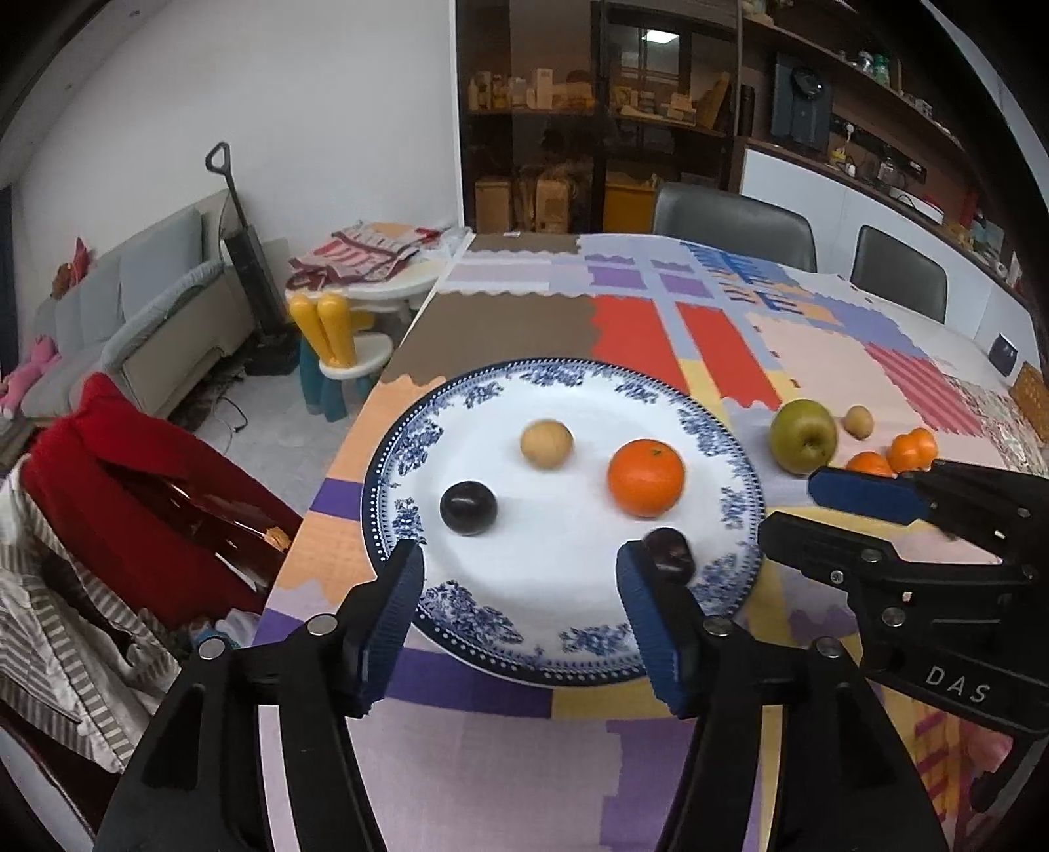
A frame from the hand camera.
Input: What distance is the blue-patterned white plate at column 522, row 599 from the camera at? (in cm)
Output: Roughly 17.0 centimetres from the viewpoint.
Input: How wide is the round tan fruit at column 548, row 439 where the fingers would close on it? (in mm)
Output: Somewhere near 27 millimetres.
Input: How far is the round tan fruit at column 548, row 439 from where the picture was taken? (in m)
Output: About 0.212 metres from the camera.
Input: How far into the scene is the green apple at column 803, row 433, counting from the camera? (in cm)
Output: The camera is 19.9 centimetres from the green apple at column 803, row 433.
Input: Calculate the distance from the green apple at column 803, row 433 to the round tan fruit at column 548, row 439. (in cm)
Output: About 15.6 centimetres apart.
